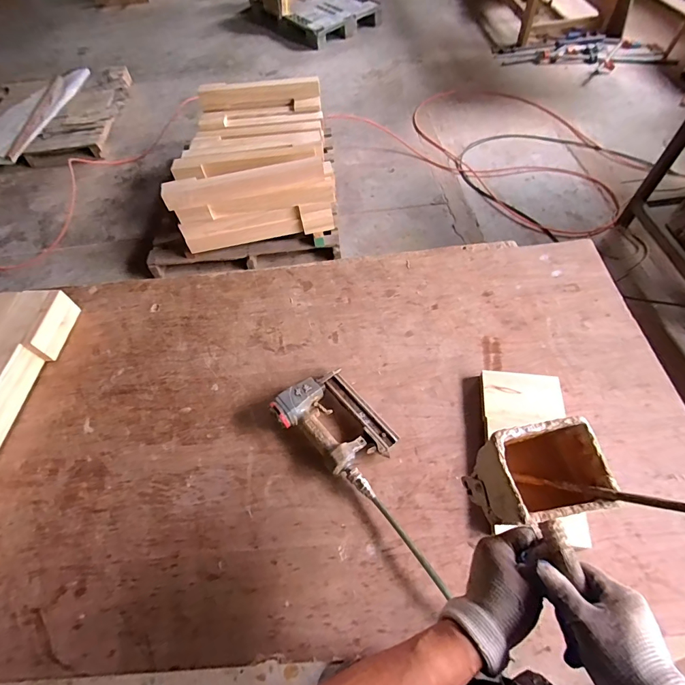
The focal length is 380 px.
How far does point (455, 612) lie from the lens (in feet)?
1.297

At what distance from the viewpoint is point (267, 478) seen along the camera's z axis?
0.751m

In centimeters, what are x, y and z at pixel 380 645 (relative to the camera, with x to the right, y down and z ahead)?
(6.0, 46.9, 59.5)

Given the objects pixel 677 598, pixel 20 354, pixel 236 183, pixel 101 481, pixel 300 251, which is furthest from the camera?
pixel 300 251

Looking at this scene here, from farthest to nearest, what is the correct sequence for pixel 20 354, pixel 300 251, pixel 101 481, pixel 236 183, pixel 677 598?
pixel 300 251 → pixel 236 183 → pixel 20 354 → pixel 101 481 → pixel 677 598

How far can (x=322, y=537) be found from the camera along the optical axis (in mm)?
684

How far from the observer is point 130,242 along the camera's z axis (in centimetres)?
238.6

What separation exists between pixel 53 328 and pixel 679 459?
1365mm

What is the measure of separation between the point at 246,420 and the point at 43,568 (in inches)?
16.84

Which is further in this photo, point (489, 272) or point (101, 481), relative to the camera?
point (489, 272)

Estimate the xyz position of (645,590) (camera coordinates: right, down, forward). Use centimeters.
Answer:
(48.9, 40.0, 62.1)

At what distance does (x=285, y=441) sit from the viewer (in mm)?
788

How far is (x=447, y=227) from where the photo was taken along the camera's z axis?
248.0 cm

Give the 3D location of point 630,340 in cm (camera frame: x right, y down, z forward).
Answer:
(65.3, -0.4, 87.2)

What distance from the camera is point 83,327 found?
3.210ft

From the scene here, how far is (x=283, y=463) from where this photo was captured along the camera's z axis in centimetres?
76.4

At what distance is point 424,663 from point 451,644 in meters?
0.031

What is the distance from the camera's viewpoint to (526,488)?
440mm

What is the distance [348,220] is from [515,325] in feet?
5.722

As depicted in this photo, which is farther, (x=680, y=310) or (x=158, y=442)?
(x=680, y=310)

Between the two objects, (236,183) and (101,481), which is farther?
(236,183)

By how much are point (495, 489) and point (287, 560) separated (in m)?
0.416

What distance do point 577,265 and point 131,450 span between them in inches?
45.42
